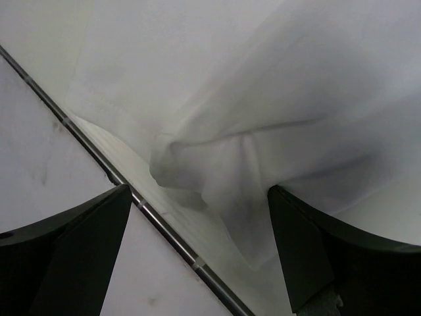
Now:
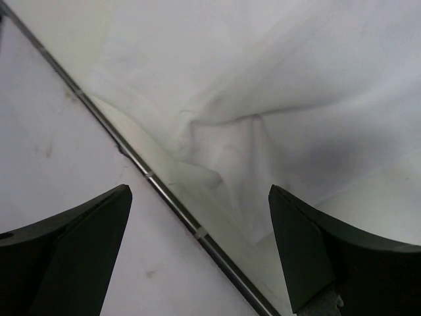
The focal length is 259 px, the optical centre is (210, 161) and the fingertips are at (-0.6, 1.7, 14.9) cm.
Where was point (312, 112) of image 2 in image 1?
[308, 126]
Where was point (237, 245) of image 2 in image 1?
[237, 276]
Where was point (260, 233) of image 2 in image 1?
[262, 258]
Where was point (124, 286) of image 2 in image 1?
[129, 311]
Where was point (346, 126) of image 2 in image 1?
[347, 141]
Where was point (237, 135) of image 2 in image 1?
[226, 154]
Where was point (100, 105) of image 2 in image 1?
[87, 132]
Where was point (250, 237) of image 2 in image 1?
[251, 264]
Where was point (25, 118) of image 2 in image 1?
[19, 147]
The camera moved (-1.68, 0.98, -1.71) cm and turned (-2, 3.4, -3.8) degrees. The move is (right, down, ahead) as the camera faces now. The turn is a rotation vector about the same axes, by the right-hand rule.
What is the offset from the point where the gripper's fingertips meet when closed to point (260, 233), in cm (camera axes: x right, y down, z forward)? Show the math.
Same point in image 1: (262, 258)
Lens distortion: small
With the camera's turn undone = (262, 258) rotated by (2, -3.4, 3.8) degrees = (240, 250)
Parallax in x = 240 - 260 = -20 px
Pixels from centre = 240 - 210 = 30 px
Depth = (focal length × move right - pixels from centre × move ahead) / parallax = (259 × (-1.68) - 30 × (-1.71)) / (-20) = (-435.12 - (-51.3)) / (-20) = -383.82 / (-20) = 19.2 cm
Right of the camera = (x - centre x) × depth / focal length = (260 - 210) × 19.2 / 259 = 3.7 cm
Down from the camera = (y - centre y) × depth / focal length = (233 - 161) × 19.2 / 259 = 5.3 cm
From the fingertips = (right, down, depth) - fingertips = (3.7, 5.3, 19.2) - (-0.6, 1.7, 14.9) = (4.3, 3.6, 4.3) cm
Between the fingers? no
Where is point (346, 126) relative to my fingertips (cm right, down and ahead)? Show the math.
Same point in image 1: (347, 141)
Lens distortion: small
With the camera's turn undone = (347, 141) rotated by (2, -3.4, 3.8) degrees = (330, 141)
Parallax in x = 330 - 346 = -16 px
Pixels from centre = 330 - 210 = 120 px
Depth = (focal length × move right - pixels from centre × move ahead) / parallax = (259 × (-1.68) - 120 × (-1.71)) / (-16) = (-435.12 - (-205.2)) / (-16) = -229.92 / (-16) = 14.4 cm
Right of the camera = (x - centre x) × depth / focal length = (346 - 210) × 14.4 / 259 = 7.6 cm
Down from the camera = (y - centre y) × depth / focal length = (126 - 161) × 14.4 / 259 = -1.9 cm
From the fingertips = (right, down, depth) - fingertips = (7.6, -1.9, 14.4) - (-0.6, 1.7, 14.9) = (8.2, -3.6, -0.5) cm
Between the fingers? no
